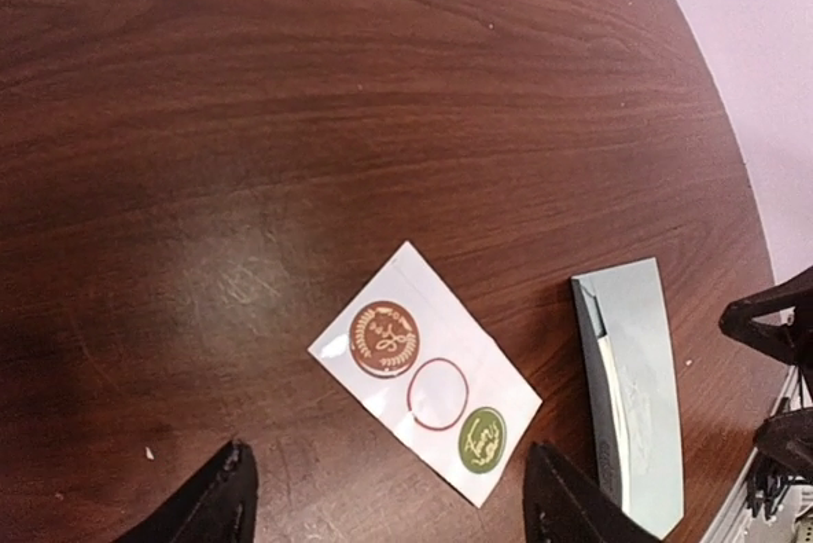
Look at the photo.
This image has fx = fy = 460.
**Question:** Taking the green seal as zero, is the gripper's sideways error toward the camera's left or right?
**Answer:** left

**Question:** From the camera's view, which way should the gripper move to reach the green seal: right or left?
**Answer:** right

